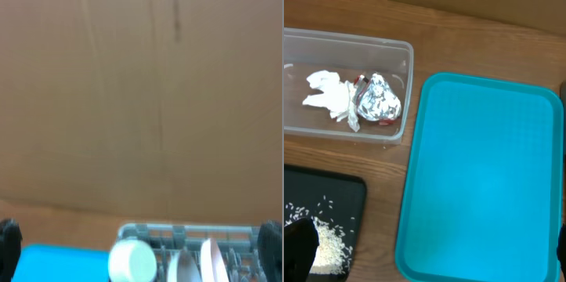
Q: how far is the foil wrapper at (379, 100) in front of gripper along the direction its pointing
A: Around 404 mm
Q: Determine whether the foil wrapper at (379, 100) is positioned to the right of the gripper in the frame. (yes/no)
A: No
